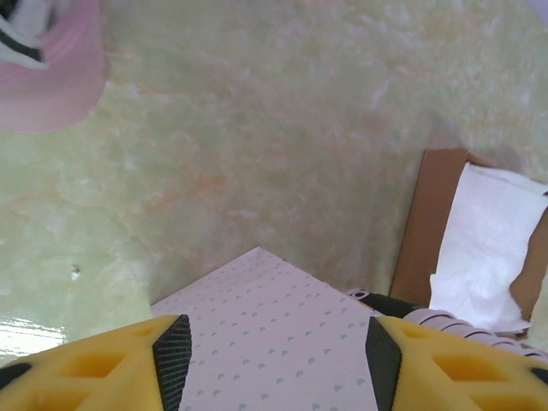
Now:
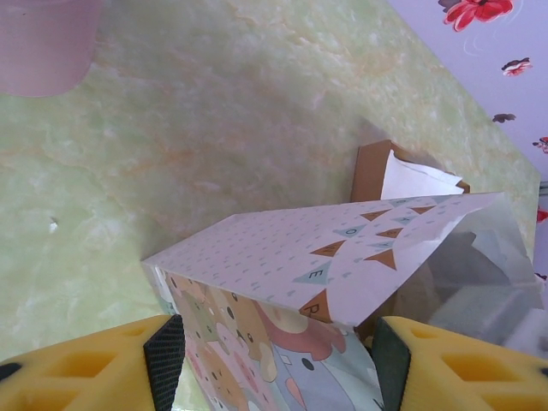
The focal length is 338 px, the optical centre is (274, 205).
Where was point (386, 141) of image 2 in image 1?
[461, 150]
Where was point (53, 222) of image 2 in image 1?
[75, 269]
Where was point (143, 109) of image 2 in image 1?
[168, 131]
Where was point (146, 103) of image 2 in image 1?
[171, 123]
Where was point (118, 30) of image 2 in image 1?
[136, 35]
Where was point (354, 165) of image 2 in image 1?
[417, 173]
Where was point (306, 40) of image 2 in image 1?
[368, 18]
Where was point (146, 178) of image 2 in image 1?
[173, 212]
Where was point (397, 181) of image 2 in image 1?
[468, 195]
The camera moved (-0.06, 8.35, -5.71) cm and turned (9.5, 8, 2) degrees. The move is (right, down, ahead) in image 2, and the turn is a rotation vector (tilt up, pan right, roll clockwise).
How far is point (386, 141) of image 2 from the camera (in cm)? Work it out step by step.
Same point in image 1: (461, 150)
Lens distortion: small
Without the rotation = (461, 150) rotated by (-9.5, -8, -2) degrees = (400, 203)
Shift in y = 203 − 141 = 62 px
Pixels from centre = 203 − 205 = -2 px
Depth = (focal length × move down − pixels from centre × move ahead) / shift = (338 × 8.35 − (-2) × (-5.71)) / 62 = (2822.3 − 11.42) / 62 = 2810.88 / 62 = 45.3 cm
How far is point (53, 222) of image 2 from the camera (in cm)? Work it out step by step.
Same point in image 1: (75, 269)
Lens distortion: small
Without the rotation = (75, 269) rotated by (-9.5, -8, -2) degrees = (-4, 349)
Shift in y = 349 − 222 = 127 px
Pixels from centre = 349 − 205 = 144 px
Depth = (focal length × move down − pixels from centre × move ahead) / shift = (338 × 8.35 − 144 × (-5.71)) / 127 = (2822.3 − (-822.24)) / 127 = 3644.54 / 127 = 28.7 cm
